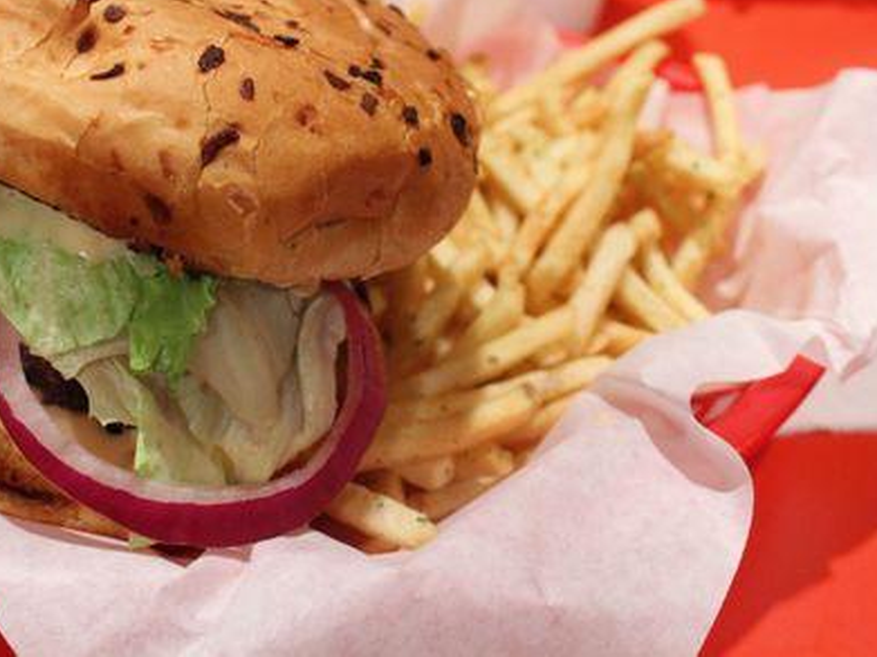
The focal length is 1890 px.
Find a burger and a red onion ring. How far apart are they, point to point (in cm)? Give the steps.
Burger: at (135, 220), depth ≈ 34.8 cm
Red onion ring: at (198, 501), depth ≈ 36.4 cm
Gap in the image plane ≈ 5.5 cm
Depth gap = 36.4 − 34.8 = 1.6 cm
Total distance = √(gap in the image plane² + depth gap²) = √(5.5² + 1.6²) = 5.7 cm
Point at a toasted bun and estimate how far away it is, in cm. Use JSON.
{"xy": [176, 90], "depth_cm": 34.7}
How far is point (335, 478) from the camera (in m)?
0.378
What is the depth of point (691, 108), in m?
0.519
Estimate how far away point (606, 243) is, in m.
0.441
